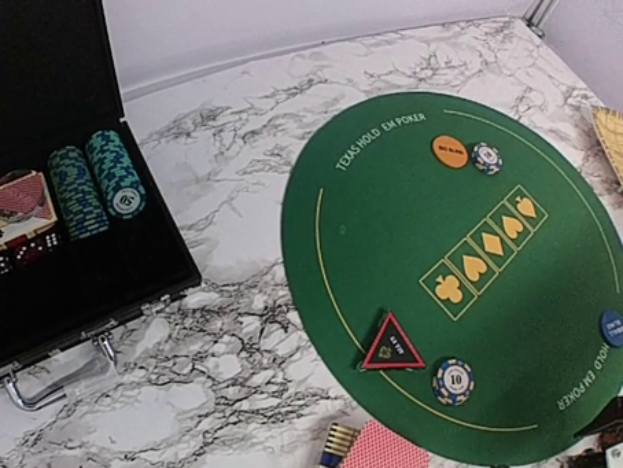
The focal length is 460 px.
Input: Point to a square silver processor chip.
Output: No square silver processor chip in this image
